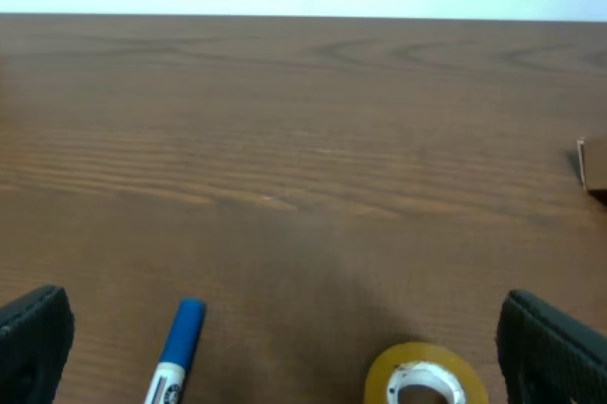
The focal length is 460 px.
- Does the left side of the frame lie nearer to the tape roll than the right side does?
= no
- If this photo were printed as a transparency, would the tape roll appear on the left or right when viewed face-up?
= right
